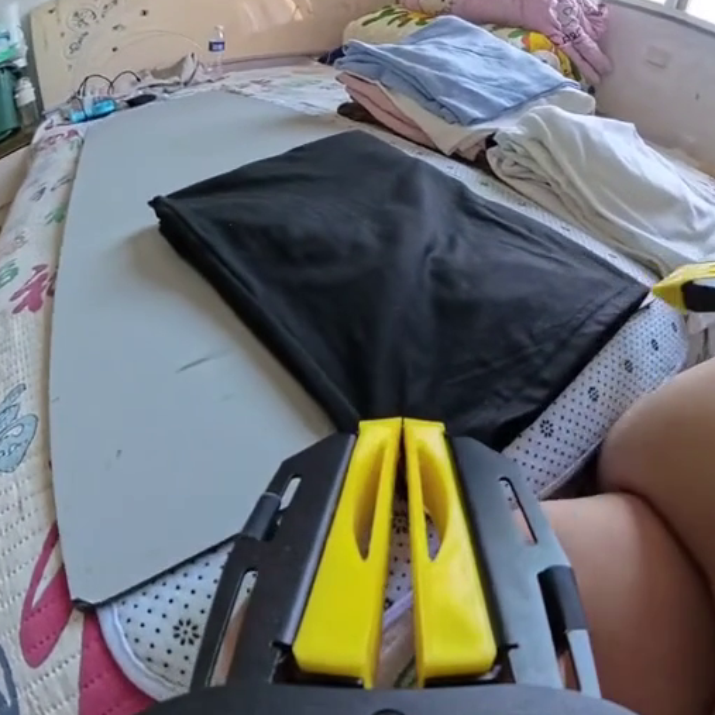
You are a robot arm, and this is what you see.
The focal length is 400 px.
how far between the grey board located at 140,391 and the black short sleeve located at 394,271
21 cm
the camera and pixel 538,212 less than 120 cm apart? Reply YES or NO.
YES
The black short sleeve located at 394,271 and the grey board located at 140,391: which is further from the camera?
the black short sleeve
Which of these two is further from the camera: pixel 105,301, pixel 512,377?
pixel 105,301
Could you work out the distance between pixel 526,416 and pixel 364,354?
11 cm
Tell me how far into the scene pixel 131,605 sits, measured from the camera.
15 cm
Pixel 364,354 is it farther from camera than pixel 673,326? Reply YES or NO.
NO
